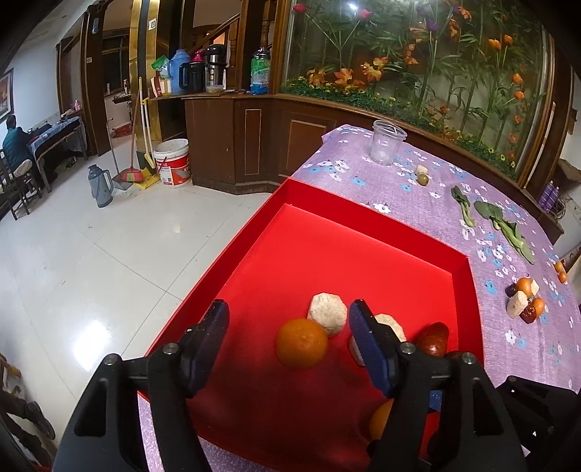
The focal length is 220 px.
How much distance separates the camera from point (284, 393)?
Around 12.3 cm
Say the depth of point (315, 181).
Around 31.8 cm
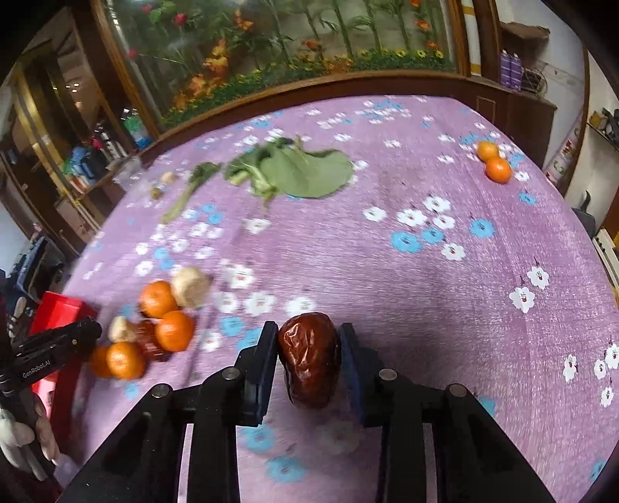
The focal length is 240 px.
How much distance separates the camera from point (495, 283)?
Around 13.9 cm
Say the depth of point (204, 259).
Around 23.1 cm
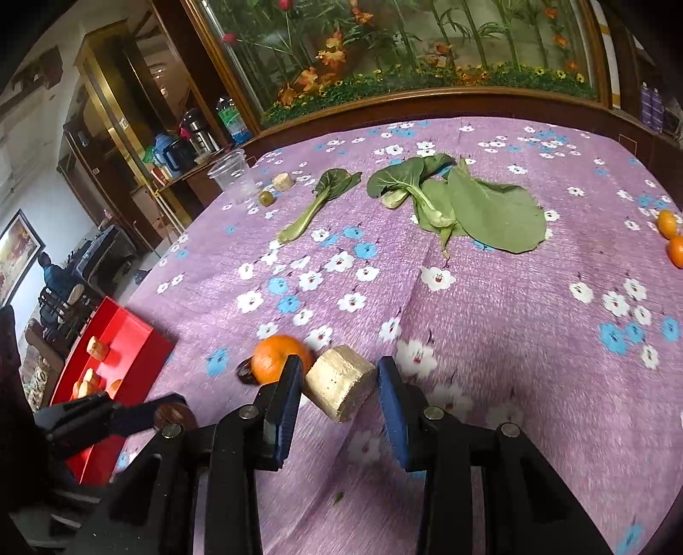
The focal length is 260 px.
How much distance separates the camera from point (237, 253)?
Around 31.0 cm
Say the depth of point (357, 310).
Around 18.9 cm
